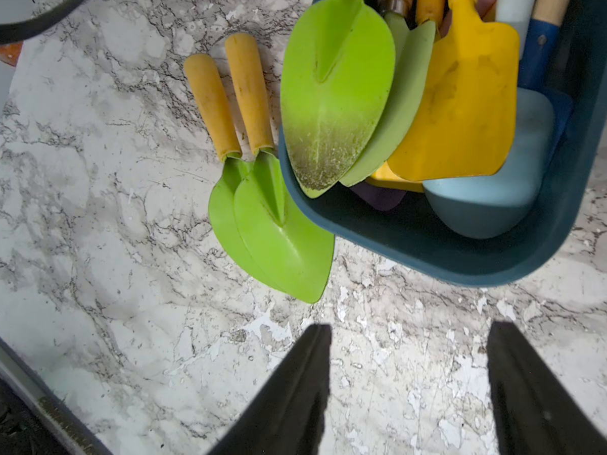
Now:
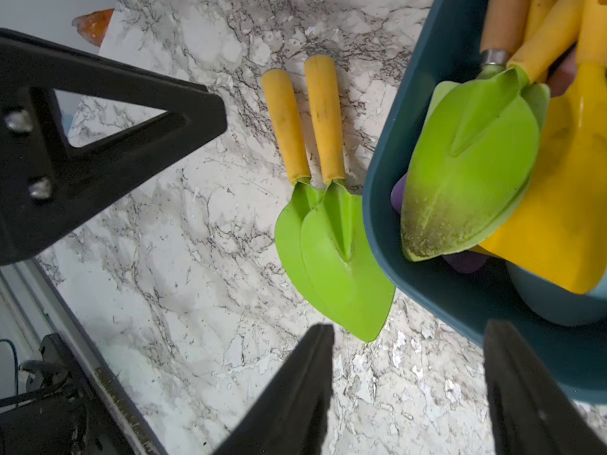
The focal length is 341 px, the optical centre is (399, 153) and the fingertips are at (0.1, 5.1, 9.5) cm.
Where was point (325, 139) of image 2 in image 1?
[249, 111]
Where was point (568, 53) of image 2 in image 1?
out of view
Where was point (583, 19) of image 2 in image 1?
out of view
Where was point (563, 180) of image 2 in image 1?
[461, 99]
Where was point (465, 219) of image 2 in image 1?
[352, 136]
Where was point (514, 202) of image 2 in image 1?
[394, 107]
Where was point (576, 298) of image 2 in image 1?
[487, 210]
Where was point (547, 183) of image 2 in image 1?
[449, 104]
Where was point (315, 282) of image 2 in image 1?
[253, 253]
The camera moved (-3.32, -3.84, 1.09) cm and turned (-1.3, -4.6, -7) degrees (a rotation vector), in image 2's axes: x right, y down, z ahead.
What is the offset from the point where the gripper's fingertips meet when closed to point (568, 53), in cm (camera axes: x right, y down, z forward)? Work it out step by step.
Match in image 1: out of view, so can't triangulate
Estimated depth ≈ 18.6 cm
Right of the camera ≈ 9.2 cm
Down from the camera ≈ -5.1 cm
Offset = (right, down, depth) - fingertips = (9.2, -5.1, 18.6) - (0.1, 5.1, 9.5) = (9.1, -10.2, 9.1) cm
Would closing now pinch that exact spot? no
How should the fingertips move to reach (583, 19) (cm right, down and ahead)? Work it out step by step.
Match in image 1: out of view, so can't triangulate
Estimated depth ≈ 17.2 cm
Right of the camera ≈ 9.3 cm
Down from the camera ≈ -6.3 cm
Offset = (right, down, depth) - fingertips = (9.3, -6.3, 17.2) - (0.1, 5.1, 9.5) = (9.2, -11.4, 7.7) cm
Would closing now pinch that exact spot? no
